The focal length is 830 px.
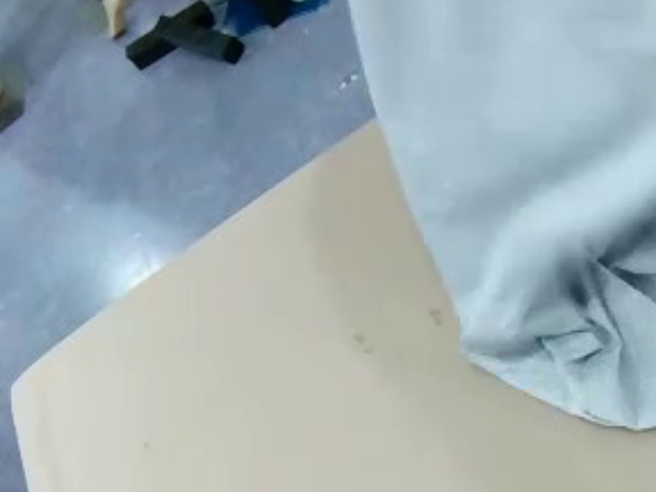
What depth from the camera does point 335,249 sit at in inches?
23.32

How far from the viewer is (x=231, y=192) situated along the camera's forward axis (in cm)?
185.5

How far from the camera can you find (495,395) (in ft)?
1.582

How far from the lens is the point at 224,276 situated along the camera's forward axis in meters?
0.630

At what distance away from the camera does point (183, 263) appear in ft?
2.148

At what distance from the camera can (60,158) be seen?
2.228 meters

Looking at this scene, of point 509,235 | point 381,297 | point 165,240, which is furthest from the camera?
point 165,240

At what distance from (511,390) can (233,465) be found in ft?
0.650

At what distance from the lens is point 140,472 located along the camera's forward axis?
1.911 ft

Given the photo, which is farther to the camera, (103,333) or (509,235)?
(103,333)

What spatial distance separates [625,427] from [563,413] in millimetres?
38

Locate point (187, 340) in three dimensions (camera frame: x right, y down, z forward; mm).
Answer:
(-107, 70, 617)

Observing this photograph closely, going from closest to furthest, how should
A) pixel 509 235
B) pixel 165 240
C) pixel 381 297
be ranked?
pixel 509 235 < pixel 381 297 < pixel 165 240

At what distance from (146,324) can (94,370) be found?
6.0 centimetres

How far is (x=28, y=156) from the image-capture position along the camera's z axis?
230.9cm

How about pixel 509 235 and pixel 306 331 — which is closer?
pixel 509 235

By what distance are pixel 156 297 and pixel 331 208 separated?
161 millimetres

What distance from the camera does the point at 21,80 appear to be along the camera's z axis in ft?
8.300

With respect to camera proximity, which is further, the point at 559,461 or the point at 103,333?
the point at 103,333

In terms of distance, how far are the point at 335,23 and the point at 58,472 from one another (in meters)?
1.548

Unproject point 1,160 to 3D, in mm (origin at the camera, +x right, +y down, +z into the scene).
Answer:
(-993, -272, 2373)

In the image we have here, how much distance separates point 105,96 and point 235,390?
6.101ft

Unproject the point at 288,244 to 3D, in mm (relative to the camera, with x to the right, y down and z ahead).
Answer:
(-30, -1, 615)
